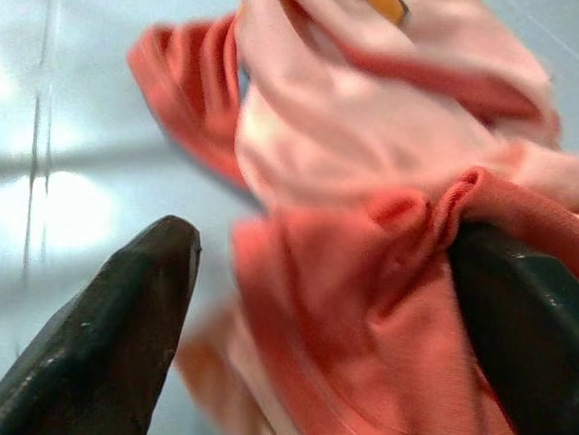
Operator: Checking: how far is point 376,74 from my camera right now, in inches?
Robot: Approximately 5.4 inches.
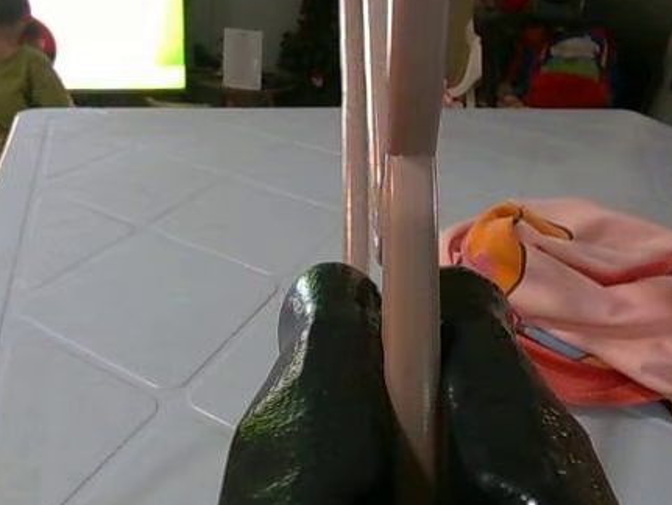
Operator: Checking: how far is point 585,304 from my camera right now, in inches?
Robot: Approximately 11.1 inches.
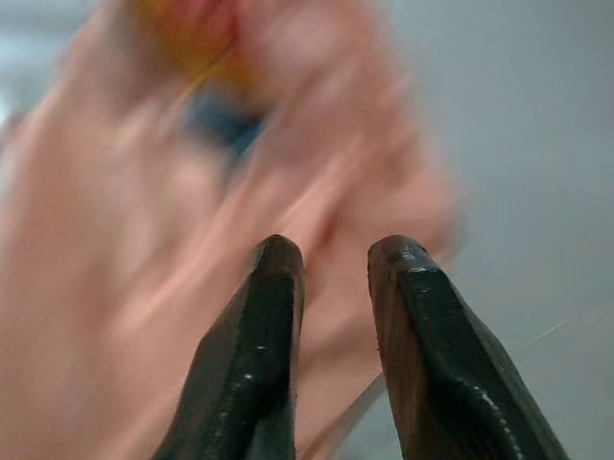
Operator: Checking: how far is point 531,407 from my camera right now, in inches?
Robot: Approximately 2.3 inches.
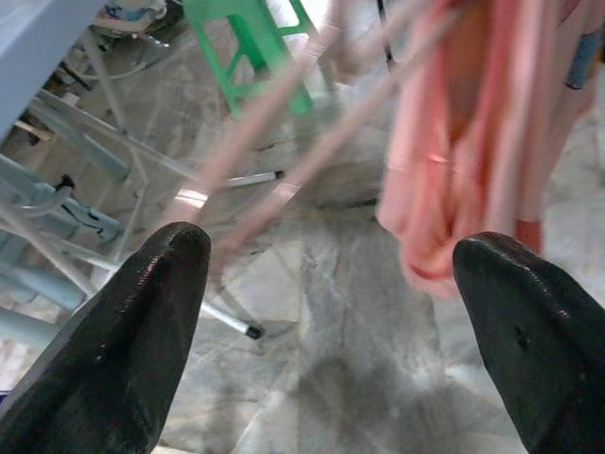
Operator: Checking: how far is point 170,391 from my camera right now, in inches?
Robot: Approximately 3.1 inches.
